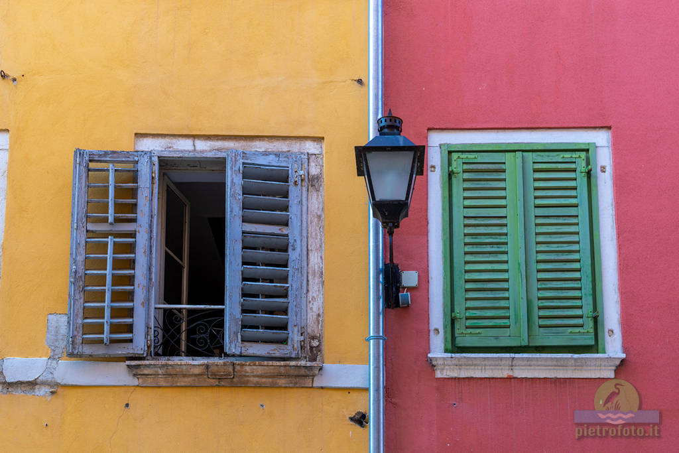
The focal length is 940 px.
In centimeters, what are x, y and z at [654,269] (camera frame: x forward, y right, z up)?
(653, 219, -30)

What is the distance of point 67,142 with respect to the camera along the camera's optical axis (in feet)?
21.8

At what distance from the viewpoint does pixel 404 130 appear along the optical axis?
6.77 m

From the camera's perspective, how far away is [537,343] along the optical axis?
6.42 metres

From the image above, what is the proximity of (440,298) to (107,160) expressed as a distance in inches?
97.5

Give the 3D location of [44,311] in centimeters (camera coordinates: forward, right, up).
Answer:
(636, -199, -57)

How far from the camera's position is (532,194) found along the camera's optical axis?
668 centimetres

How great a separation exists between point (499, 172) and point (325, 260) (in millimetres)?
1405

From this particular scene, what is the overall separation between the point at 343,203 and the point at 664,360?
243 centimetres

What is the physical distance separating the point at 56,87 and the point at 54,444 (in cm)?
248

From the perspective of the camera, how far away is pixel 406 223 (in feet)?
21.7

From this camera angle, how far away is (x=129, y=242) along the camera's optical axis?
635 centimetres

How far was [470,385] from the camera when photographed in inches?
249

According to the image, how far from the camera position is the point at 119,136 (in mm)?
6656

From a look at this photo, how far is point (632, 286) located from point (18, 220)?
4.28 metres

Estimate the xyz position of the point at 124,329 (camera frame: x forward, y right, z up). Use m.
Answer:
(6.30, -1.44, -0.69)

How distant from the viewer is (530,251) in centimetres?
657

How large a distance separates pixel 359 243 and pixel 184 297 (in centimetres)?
147
